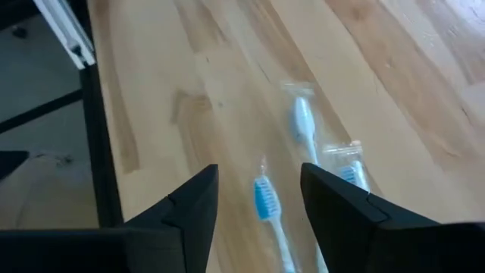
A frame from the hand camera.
The lateral move that lines the hand up with the toothbrush at pixel (267, 201) is 7 millimeters to the right.
The gripper's vertical error to the toothbrush at pixel (267, 201), expressed in its own frame, is 46 millimeters down.
To bring the fingertips to the handle at pixel (282, 239), the gripper must move 17 millimeters to the right, 69 millimeters down and 35 millimeters forward.
In camera coordinates, the toothbrush at pixel (267, 201) has a depth of 168 millimeters.
